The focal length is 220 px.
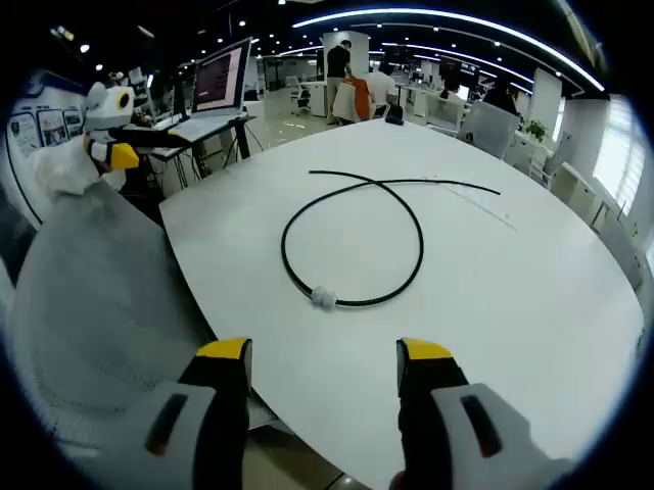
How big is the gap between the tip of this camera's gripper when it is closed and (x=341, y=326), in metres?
0.099

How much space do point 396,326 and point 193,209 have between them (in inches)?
16.50

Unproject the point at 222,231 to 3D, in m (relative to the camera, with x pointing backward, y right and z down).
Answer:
(-0.328, -0.175, -0.023)

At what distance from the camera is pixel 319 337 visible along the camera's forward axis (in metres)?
0.213

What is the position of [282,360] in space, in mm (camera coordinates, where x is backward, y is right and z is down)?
(-197, -46, 120)

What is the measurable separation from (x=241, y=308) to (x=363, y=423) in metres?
0.188

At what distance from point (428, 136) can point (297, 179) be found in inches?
18.82

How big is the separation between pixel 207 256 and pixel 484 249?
1.421 ft

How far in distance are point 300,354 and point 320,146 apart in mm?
486

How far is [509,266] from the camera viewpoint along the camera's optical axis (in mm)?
248

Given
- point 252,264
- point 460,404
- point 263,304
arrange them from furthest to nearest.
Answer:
1. point 252,264
2. point 263,304
3. point 460,404

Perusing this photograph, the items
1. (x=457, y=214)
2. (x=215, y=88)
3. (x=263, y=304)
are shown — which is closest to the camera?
(x=263, y=304)

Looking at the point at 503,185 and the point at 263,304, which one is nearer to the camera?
the point at 263,304

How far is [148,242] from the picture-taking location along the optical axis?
0.860ft

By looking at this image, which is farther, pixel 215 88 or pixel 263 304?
pixel 215 88

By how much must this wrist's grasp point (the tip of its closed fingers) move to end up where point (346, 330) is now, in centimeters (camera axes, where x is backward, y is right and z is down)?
(-9.2, 1.7, 2.9)

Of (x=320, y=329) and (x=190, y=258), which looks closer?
(x=320, y=329)

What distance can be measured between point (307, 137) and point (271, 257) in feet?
1.418

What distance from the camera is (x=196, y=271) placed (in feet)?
0.909

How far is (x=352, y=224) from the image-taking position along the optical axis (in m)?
0.322

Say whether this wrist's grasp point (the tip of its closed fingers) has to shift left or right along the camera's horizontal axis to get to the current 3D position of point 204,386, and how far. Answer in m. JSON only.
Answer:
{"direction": "left", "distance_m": 0.049}

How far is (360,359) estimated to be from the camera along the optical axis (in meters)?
0.195

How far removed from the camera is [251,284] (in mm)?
260

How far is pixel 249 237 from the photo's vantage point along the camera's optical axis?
31.6cm

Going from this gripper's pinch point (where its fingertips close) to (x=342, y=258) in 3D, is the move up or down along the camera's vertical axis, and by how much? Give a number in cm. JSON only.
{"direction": "up", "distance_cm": 4.4}

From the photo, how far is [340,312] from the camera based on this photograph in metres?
0.231

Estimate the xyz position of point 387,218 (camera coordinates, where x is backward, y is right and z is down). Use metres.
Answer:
(-0.326, 0.094, -0.041)
